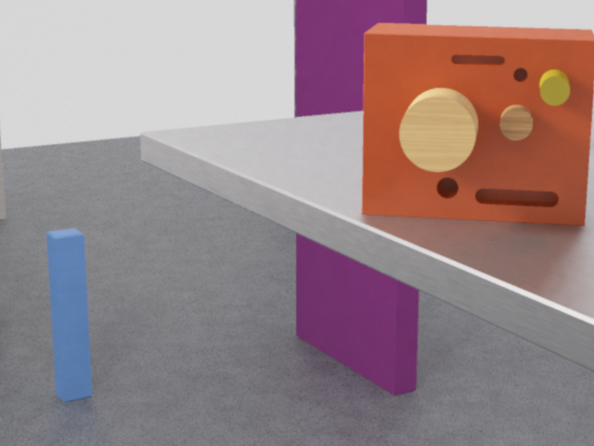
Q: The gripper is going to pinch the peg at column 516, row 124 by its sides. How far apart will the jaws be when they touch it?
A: 0.02 m
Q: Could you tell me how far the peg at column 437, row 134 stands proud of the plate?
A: 0.04 m
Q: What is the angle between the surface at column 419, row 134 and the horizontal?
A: 90 deg
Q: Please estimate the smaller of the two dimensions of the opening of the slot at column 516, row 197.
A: 0.01 m
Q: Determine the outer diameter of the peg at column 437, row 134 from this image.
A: 0.05 m
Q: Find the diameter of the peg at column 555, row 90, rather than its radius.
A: 0.02 m
